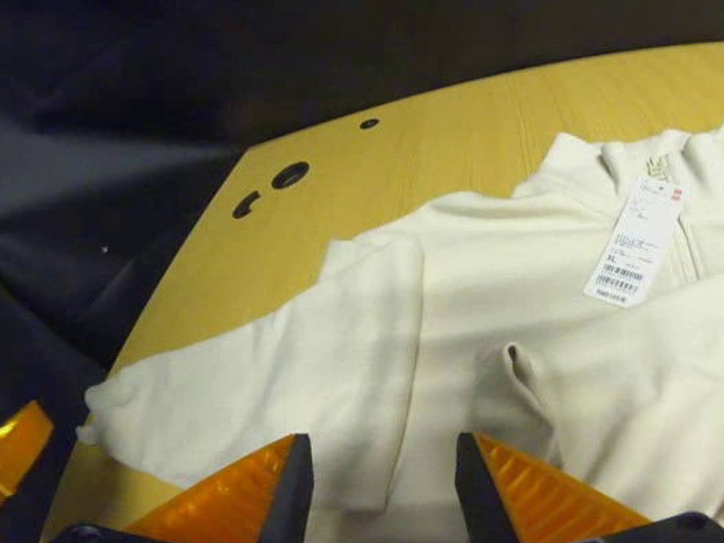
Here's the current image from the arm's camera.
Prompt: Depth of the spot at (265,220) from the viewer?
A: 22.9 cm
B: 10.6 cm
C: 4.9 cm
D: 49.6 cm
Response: D

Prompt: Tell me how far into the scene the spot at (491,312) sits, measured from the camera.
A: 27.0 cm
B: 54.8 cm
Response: A

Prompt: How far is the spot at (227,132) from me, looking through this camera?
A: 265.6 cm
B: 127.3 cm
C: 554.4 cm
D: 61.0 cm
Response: D

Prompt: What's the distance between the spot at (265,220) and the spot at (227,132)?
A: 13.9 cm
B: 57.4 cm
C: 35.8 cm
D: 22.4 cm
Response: D

